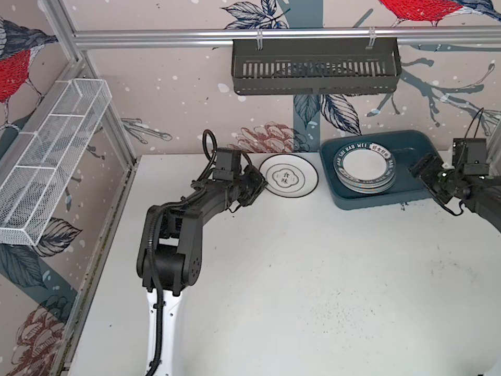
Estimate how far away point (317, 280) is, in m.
0.96
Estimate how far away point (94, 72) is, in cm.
102.2
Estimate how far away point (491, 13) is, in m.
0.93
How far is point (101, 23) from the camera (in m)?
0.93
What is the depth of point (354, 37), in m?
0.97
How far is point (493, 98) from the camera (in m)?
1.10
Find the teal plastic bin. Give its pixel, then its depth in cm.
(344, 197), 107.6 cm
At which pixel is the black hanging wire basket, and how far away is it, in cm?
(291, 67), 107.5 cm
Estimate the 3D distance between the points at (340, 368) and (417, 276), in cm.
30.3
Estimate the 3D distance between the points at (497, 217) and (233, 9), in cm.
74.5
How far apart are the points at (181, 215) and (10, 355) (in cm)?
48.0
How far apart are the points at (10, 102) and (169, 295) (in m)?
0.53
